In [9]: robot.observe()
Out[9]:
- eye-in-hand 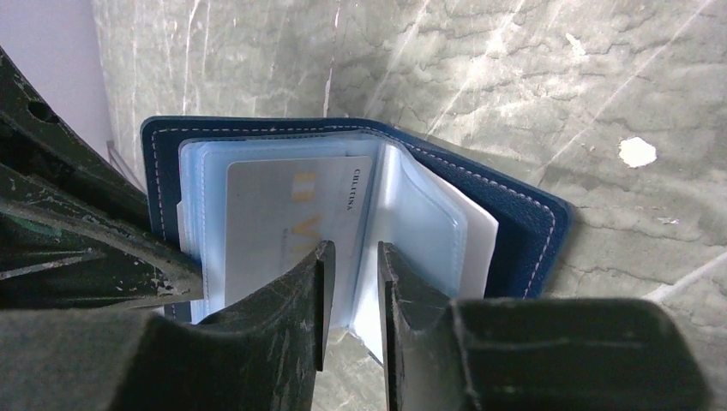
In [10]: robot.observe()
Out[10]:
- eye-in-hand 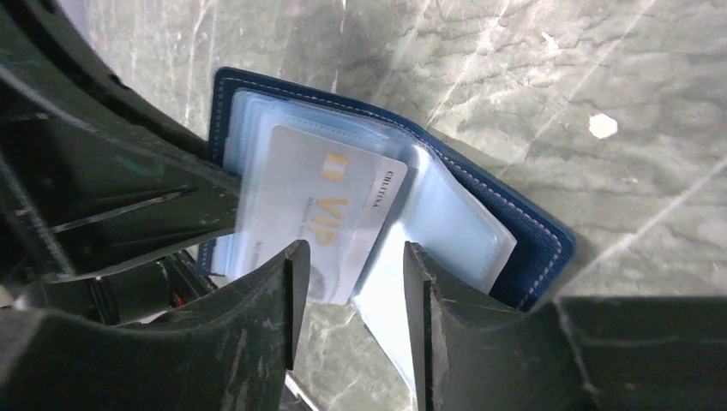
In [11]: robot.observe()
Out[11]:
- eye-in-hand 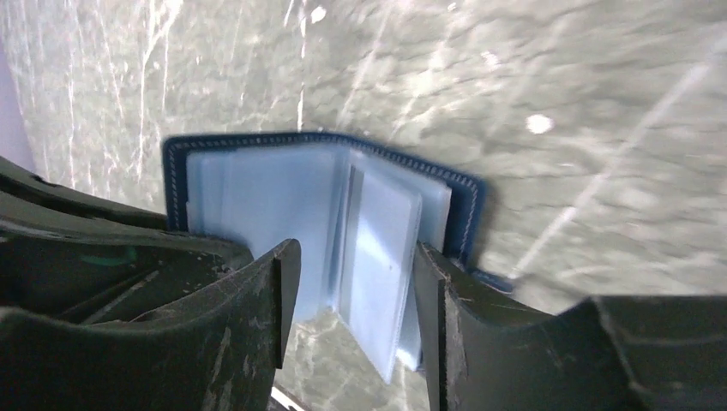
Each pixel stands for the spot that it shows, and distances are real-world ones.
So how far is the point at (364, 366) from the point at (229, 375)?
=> 158 mm
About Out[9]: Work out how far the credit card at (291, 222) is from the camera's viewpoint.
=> 133 mm
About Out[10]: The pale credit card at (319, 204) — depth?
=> 150 mm
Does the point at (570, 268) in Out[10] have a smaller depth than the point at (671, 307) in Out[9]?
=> no
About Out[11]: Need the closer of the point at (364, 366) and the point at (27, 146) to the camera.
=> the point at (364, 366)
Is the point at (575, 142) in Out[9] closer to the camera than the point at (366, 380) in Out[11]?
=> yes
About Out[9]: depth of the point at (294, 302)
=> 86 mm
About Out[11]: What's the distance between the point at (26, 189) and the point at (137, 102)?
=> 195 mm
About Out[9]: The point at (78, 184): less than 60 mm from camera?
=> no
